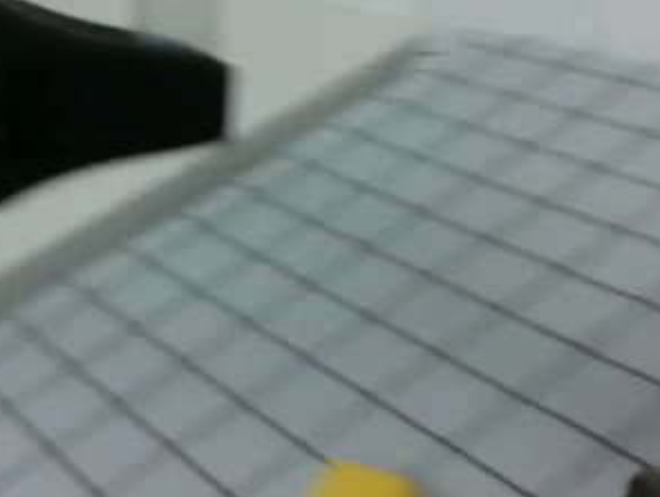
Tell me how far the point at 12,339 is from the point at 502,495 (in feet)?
0.855

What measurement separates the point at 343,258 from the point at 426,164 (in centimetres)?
8.8

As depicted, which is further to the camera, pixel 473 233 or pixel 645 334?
pixel 473 233

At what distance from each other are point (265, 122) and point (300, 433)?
0.876 feet

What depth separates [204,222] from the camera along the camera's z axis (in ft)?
2.298

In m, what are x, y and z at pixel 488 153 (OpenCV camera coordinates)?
(0.080, -0.049, 0.704)

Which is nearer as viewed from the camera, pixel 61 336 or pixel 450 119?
pixel 61 336

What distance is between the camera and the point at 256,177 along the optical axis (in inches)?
28.75

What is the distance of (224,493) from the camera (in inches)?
20.86

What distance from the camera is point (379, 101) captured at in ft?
2.551

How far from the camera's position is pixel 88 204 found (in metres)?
0.745

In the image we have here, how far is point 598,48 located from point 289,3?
268 millimetres

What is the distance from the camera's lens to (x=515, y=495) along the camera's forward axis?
0.502 m

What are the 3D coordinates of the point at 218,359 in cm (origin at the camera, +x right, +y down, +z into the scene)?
(-4.9, 5.0, 60.1)

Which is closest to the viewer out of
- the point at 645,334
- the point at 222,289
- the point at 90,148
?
the point at 90,148

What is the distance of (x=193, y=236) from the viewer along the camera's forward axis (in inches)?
27.25

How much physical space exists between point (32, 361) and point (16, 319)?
40mm

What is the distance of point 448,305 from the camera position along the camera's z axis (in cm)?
60.3

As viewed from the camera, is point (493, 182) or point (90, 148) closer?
point (90, 148)

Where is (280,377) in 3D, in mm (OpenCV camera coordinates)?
(-21, 55, 582)

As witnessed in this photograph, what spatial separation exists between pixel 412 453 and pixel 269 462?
0.057 meters

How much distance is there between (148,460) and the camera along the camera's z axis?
1.817 feet

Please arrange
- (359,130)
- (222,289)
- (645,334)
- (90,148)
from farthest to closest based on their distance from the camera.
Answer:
1. (359,130)
2. (222,289)
3. (645,334)
4. (90,148)
